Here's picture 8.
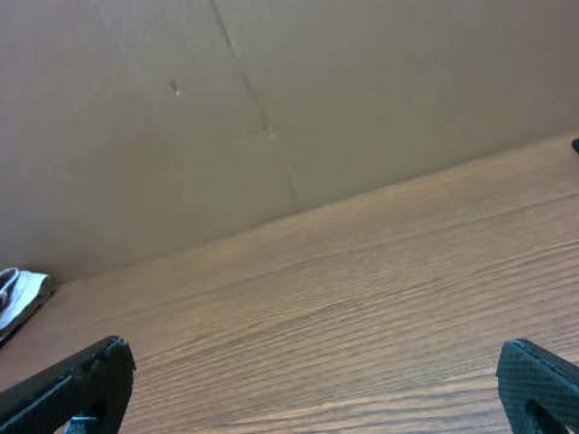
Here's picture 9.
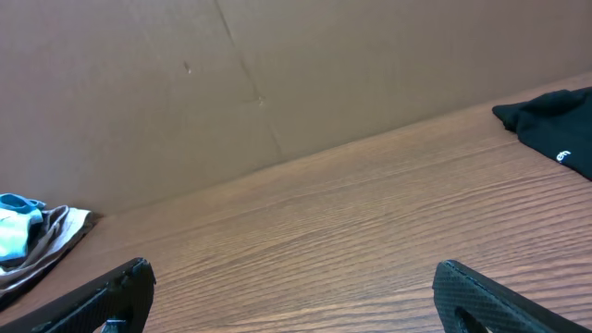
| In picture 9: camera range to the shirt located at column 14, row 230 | 54.6 centimeters |
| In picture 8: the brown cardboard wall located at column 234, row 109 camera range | 58.7 centimeters |
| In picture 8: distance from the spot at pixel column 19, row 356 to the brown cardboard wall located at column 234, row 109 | 47.1 centimeters |
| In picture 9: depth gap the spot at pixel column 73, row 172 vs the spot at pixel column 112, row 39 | 13.7 centimeters |
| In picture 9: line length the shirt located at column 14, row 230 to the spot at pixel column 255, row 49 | 55.5 centimeters |
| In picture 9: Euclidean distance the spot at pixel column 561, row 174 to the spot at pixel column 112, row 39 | 71.7 centimeters |
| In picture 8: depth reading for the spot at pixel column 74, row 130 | 62.2 centimeters |
